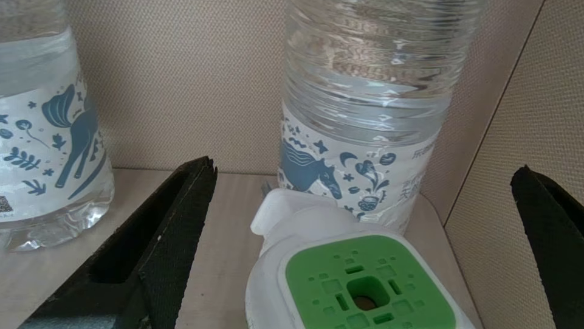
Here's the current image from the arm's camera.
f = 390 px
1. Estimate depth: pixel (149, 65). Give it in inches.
7.7 inches
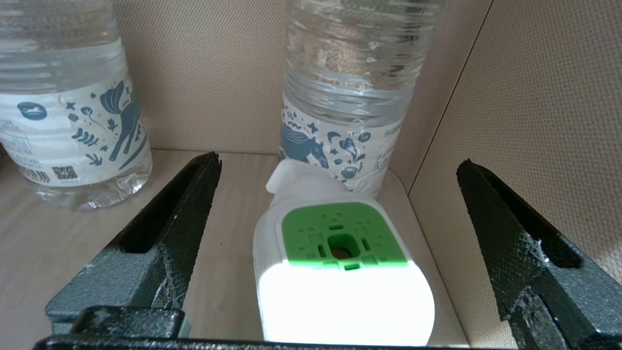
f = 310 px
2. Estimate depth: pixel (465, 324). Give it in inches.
6.2 inches
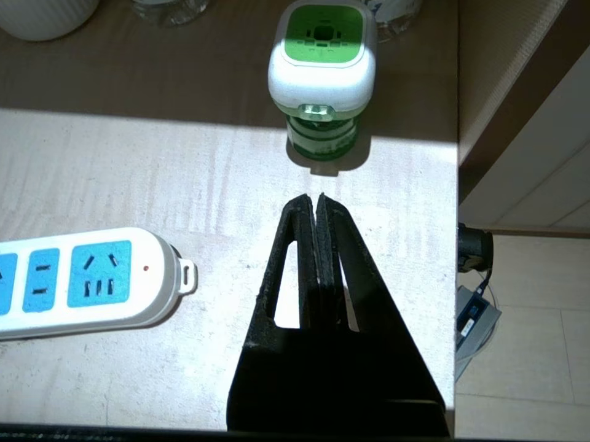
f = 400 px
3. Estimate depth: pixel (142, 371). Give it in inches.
8.3 inches
